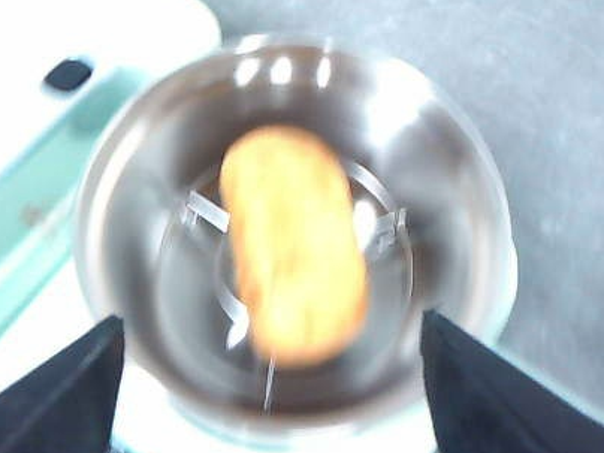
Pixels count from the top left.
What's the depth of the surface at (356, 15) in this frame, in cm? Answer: Close to 44.9 centimeters.
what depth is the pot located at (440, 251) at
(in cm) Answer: I'd estimate 27.4 centimeters.
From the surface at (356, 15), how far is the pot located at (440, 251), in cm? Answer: Just about 23.3 centimeters.
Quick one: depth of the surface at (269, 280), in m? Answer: The depth is 0.239 meters.
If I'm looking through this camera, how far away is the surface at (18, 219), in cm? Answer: The surface at (18, 219) sits about 28.7 centimeters away.
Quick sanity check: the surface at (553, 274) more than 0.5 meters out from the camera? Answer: No.
